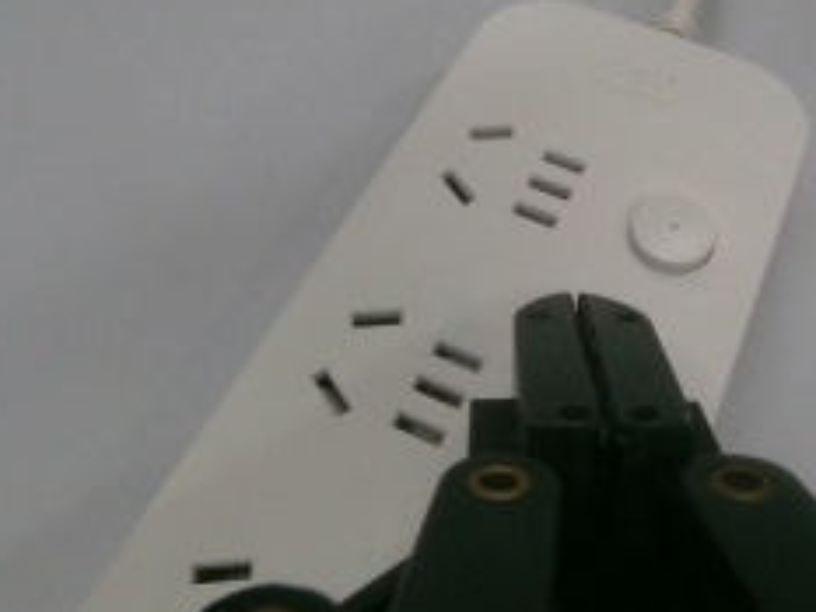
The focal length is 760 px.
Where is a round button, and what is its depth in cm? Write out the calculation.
Location: (674, 239)
Edge pixels: (632, 236), (716, 236)
Apparent size = 716 - 632 = 84 px
True size: about 1.4 cm
Distance = focal length * true size / apparent size = 760 * 1.4 / 84 = 12.7 cm
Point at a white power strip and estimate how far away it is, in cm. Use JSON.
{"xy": [586, 173], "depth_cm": 13.2}
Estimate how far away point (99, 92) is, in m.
0.181
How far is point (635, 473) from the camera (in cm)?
7.7
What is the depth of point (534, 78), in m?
0.143
